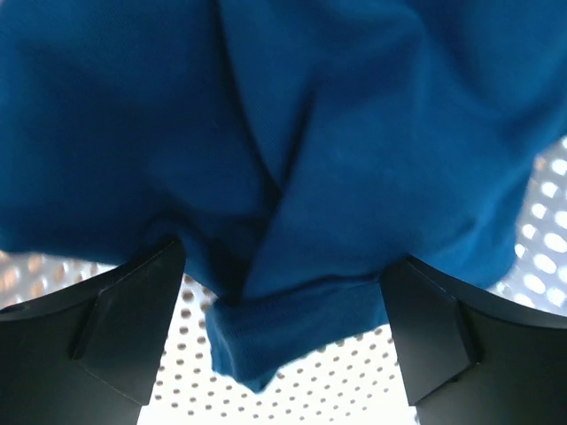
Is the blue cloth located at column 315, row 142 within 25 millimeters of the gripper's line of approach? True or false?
false
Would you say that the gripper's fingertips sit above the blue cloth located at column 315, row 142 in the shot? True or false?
false
